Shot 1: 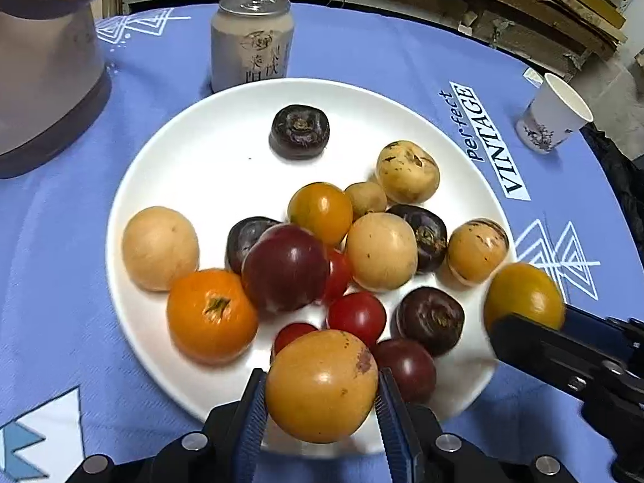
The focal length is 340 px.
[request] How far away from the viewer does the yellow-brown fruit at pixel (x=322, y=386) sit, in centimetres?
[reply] around 10.2 centimetres
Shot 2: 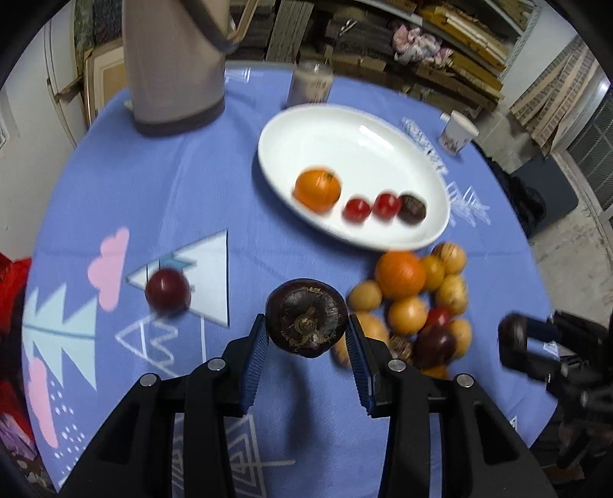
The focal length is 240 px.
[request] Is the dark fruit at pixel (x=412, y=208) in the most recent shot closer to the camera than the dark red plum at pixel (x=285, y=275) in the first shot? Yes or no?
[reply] no
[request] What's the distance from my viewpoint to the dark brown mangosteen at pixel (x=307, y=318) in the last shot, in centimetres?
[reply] around 11.0 centimetres
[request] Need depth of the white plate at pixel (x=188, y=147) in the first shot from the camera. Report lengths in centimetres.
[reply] around 20.6 centimetres
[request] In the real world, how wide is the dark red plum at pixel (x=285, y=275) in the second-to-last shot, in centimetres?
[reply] around 4.0 centimetres
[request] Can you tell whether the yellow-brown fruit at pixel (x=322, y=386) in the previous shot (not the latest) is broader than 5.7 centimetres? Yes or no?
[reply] no
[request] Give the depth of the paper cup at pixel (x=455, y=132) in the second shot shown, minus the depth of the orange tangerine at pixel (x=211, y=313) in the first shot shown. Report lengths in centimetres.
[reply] 22.3 centimetres
